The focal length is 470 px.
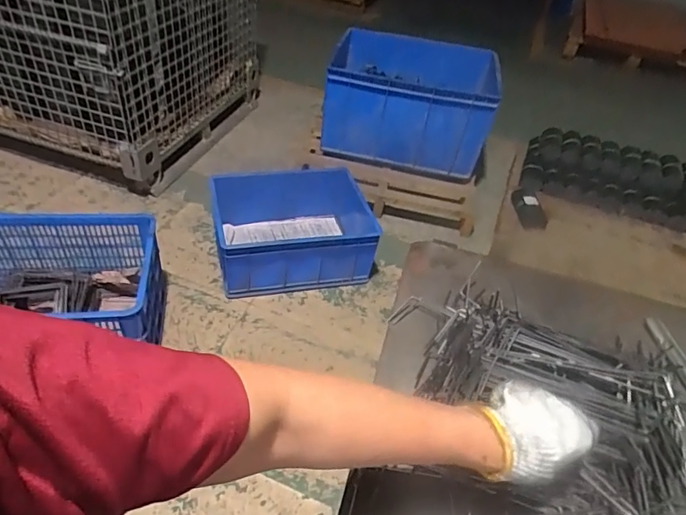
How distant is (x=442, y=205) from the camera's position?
1.991m

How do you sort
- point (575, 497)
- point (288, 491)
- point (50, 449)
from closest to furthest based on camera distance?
point (50, 449) → point (575, 497) → point (288, 491)

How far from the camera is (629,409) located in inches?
20.63

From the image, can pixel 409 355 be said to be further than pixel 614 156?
No

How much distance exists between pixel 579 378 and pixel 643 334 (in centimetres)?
17.5

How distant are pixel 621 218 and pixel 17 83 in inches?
91.62

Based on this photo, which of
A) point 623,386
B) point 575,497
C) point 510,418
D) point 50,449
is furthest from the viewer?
point 623,386

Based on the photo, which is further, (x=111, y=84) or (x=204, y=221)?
(x=204, y=221)

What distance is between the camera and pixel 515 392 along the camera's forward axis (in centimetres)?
43.6

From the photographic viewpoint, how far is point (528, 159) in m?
2.186

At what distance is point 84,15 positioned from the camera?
1.433 meters

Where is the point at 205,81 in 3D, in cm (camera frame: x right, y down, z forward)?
(-61.1, -77.4, 207.4)

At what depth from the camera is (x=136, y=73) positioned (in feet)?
5.340

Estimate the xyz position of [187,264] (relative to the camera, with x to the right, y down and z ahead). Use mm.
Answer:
(-565, 26, 1662)

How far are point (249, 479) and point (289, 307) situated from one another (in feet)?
1.983

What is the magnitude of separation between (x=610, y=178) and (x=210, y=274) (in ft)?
5.448

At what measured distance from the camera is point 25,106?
5.727 ft

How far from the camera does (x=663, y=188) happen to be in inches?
78.66

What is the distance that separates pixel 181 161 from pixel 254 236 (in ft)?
1.834

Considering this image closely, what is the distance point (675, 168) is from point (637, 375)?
1.881 m

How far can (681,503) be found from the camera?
1.539ft

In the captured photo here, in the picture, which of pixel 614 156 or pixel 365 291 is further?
pixel 614 156

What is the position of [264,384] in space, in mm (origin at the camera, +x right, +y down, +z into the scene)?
(-53, 85, 308)
